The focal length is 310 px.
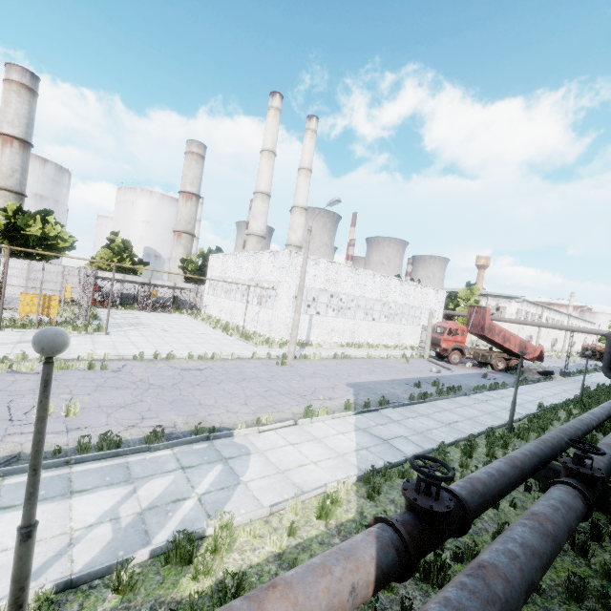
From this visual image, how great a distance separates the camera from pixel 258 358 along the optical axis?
1909 centimetres

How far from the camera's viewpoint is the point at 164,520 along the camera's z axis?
530 centimetres

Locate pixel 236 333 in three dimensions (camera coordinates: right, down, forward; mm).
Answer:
(-6142, 2499, 27109)

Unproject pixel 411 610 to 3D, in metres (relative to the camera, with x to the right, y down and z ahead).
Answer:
(1.52, 4.35, 4.36)

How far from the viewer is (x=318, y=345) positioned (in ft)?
85.8

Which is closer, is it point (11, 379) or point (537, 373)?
point (11, 379)

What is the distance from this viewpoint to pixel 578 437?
9.70 m

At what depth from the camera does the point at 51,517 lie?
501 centimetres

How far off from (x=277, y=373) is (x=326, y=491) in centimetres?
957

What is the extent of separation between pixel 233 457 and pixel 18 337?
15.4 metres

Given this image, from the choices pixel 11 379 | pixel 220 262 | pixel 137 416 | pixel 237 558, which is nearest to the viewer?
pixel 237 558

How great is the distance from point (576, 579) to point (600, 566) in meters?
0.53

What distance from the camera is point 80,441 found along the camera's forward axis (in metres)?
6.79

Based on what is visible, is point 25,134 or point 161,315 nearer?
point 161,315

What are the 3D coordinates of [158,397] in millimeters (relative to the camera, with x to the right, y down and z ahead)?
(-5093, 3202, 10617)

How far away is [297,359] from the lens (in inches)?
810

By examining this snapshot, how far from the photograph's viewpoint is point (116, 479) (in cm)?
615

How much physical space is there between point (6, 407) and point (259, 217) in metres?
39.4

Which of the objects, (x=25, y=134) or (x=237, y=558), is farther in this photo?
(x=25, y=134)

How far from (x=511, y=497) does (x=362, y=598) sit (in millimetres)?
6408

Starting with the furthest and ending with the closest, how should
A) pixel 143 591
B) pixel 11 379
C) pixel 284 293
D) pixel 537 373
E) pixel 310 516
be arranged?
pixel 537 373 > pixel 284 293 > pixel 11 379 > pixel 310 516 > pixel 143 591

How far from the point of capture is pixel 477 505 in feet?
17.1

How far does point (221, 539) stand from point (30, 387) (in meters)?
9.03
